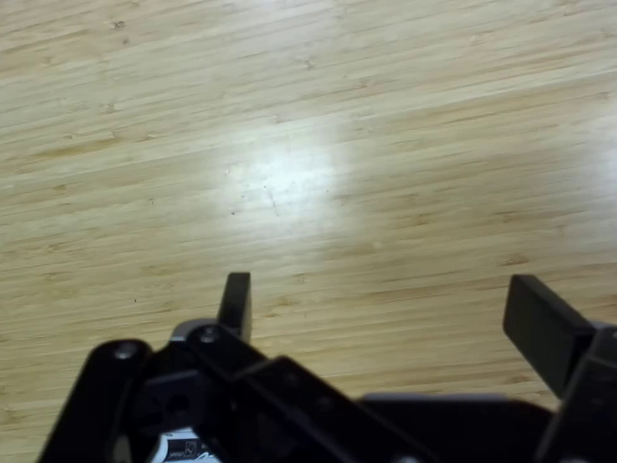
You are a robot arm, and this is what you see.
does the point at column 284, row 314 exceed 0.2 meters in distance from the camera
Yes
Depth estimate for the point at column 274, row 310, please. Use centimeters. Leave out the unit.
37.1
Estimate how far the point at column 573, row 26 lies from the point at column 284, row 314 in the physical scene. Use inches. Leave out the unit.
11.3
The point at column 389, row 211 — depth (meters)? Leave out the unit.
0.353
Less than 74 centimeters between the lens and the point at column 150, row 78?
Yes
